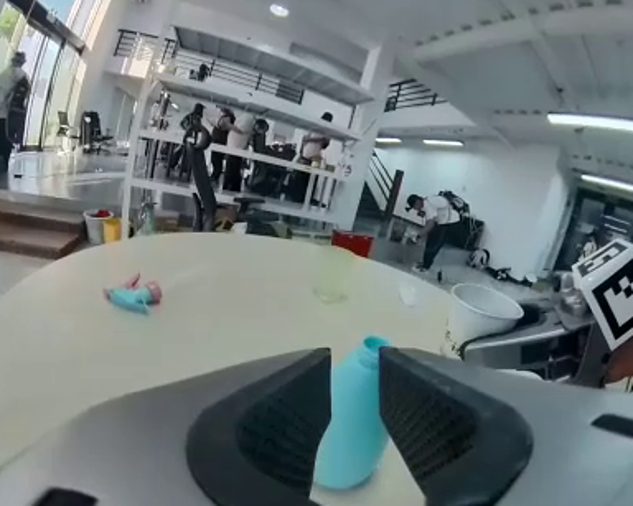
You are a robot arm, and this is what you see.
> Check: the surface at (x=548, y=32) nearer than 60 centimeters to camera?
no
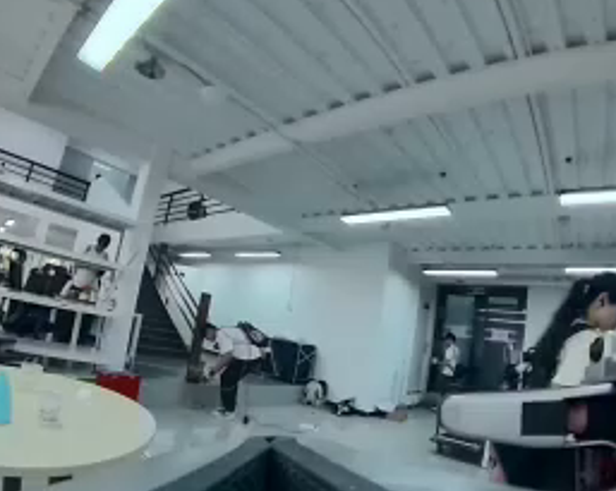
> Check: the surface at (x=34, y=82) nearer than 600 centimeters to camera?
yes
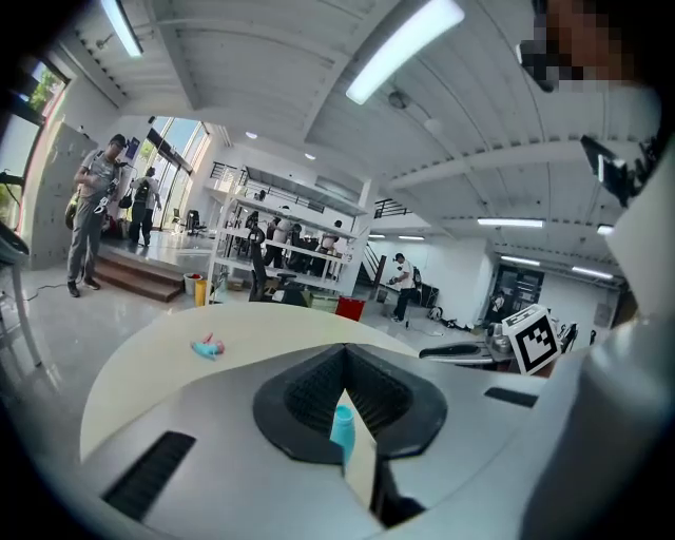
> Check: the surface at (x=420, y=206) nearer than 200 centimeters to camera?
no
